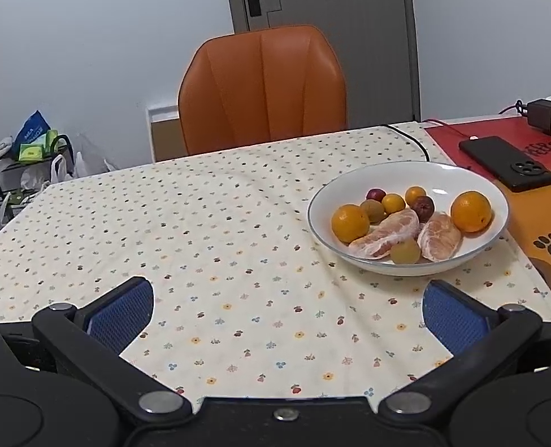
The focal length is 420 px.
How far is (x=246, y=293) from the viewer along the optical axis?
0.406 meters

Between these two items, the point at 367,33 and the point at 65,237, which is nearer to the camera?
the point at 65,237

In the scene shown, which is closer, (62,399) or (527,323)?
(62,399)

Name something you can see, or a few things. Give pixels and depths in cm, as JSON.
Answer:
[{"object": "black phone", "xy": [500, 161], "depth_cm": 53.0}, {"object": "flowered tablecloth", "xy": [218, 237], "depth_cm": 50.2}]

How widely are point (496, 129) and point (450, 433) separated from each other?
0.735 meters

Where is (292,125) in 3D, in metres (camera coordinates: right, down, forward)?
(0.049, -0.285, 1.207)

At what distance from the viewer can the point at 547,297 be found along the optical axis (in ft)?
1.008

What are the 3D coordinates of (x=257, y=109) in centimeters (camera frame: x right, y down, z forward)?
(-5.4, -33.8, 121.6)

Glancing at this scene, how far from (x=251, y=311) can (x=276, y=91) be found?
0.930 meters

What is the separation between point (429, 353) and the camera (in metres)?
0.302

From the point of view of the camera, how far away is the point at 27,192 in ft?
6.360

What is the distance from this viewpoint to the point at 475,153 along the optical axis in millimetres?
567

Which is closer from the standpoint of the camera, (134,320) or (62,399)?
(62,399)

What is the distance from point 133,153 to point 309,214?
77.75 inches

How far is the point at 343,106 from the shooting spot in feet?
3.563

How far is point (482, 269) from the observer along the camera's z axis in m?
0.367

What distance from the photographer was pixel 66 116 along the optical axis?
6.799 feet
